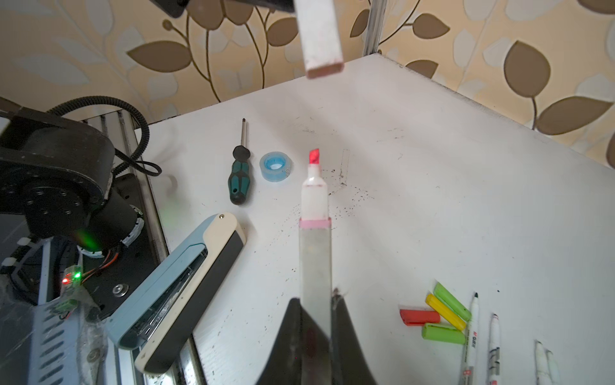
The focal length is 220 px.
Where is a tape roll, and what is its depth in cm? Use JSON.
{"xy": [276, 163], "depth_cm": 38.4}
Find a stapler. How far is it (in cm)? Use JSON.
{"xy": [156, 317], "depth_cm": 21.0}
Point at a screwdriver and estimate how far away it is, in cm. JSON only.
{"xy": [240, 173], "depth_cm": 32.8}
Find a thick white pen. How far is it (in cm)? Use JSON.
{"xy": [472, 325], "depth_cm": 23.6}
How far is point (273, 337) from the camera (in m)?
0.23
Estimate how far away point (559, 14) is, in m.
0.40
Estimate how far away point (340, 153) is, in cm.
40.8
